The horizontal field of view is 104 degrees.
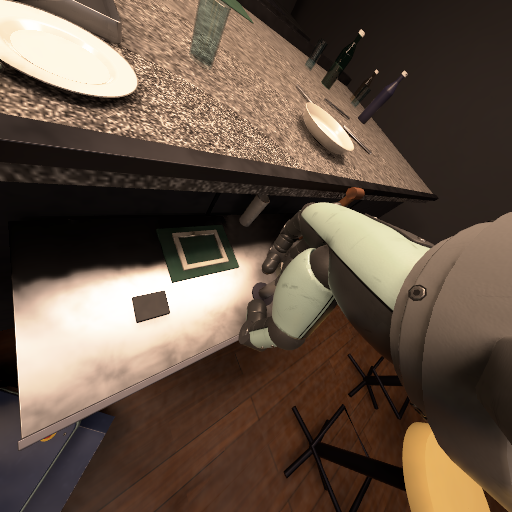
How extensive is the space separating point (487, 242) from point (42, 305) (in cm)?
48.8

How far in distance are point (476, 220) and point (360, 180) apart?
203.1 cm

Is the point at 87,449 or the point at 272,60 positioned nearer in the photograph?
the point at 87,449

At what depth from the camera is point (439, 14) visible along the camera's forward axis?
183.4cm

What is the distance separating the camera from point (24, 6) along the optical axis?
0.925ft

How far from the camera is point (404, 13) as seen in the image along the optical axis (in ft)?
6.608

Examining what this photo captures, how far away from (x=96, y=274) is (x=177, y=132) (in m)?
0.303

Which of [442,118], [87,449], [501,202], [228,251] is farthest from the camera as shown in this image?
[442,118]

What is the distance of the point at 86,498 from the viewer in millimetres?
752

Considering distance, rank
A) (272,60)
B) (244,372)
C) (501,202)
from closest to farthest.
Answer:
(272,60) < (244,372) < (501,202)

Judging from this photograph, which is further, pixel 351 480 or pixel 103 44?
pixel 351 480

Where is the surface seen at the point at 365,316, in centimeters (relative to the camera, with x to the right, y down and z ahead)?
(3.4, 1.9, 6.2)

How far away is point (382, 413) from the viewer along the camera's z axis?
166.4 centimetres

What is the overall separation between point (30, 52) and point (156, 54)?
24.9 centimetres

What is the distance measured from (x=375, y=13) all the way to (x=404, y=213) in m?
2.235

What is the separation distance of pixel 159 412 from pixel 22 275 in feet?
3.208

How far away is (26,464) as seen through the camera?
61.1 centimetres

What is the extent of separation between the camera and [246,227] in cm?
64.0

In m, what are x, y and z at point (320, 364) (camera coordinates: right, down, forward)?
(0.513, 0.863, 1.574)

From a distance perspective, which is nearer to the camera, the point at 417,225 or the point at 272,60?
the point at 272,60

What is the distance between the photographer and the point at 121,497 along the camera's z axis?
794mm

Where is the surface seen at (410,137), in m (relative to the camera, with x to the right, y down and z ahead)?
(1.660, -1.273, 2.125)

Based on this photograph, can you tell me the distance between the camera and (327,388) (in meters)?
1.506
